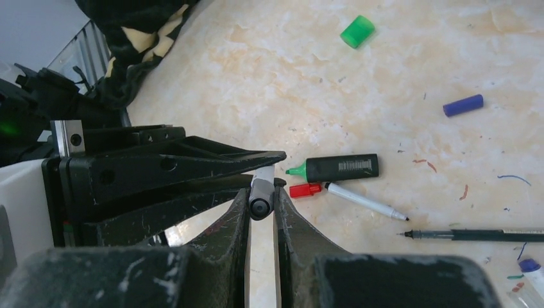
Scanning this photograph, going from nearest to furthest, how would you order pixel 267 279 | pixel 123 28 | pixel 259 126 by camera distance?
pixel 267 279 → pixel 259 126 → pixel 123 28

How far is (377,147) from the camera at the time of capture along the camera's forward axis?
0.944ft

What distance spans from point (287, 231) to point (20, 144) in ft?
0.67

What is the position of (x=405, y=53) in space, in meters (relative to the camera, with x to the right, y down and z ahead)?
(0.145, -0.111, 0.299)

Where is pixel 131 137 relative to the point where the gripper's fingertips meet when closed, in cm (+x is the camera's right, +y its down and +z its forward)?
(-8.6, -3.2, 2.8)

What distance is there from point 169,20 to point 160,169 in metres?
0.41

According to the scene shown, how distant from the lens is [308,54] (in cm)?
35.5

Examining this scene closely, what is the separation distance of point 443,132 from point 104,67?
0.62 m

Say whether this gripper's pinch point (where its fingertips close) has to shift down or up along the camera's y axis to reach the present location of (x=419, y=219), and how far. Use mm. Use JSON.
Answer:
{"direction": "down", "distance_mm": 39}

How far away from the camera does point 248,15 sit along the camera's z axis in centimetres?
42.2

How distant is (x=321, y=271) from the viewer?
0.127ft

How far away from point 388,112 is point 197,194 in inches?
8.63

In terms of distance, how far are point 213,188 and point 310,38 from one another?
0.27 metres

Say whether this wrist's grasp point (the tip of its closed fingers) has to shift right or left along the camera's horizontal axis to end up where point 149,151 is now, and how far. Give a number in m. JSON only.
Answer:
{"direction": "left", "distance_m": 0.071}

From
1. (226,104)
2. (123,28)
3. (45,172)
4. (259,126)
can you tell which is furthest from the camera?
(123,28)

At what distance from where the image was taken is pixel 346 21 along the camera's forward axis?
0.34m

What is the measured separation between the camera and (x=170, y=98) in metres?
0.45

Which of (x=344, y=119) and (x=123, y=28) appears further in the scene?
(x=123, y=28)

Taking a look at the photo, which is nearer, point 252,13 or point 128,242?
point 128,242

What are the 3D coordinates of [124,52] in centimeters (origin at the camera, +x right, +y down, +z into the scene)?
(-25.1, -17.5, 46.8)

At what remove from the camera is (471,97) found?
25.3cm

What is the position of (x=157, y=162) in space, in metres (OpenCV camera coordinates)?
(-0.062, 0.004, 0.151)

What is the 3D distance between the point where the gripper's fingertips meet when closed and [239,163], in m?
0.04

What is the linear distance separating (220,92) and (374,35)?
0.22 meters

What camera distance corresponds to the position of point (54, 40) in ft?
2.13

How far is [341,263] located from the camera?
0.111 ft

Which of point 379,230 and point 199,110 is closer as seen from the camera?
point 379,230
